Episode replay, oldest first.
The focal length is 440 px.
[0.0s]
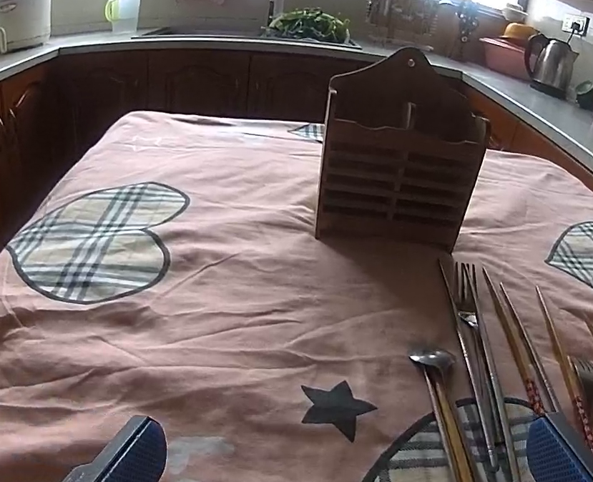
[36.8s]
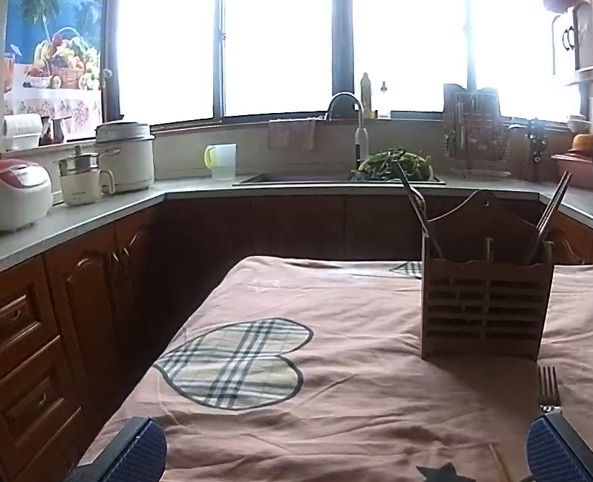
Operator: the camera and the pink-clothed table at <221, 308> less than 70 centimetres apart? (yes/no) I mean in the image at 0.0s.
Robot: yes
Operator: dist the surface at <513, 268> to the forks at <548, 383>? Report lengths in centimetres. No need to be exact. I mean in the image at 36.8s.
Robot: 13 centimetres
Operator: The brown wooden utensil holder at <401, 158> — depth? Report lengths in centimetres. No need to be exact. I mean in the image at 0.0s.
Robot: 38 centimetres
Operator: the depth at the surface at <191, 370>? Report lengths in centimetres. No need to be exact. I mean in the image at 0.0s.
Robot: 26 centimetres
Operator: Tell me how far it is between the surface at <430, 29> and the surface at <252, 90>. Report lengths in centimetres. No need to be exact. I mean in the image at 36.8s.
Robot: 99 centimetres
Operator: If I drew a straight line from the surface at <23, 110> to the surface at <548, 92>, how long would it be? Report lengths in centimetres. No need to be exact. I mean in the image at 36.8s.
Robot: 255 centimetres
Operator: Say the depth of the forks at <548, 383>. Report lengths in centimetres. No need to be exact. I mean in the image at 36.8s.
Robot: 39 centimetres
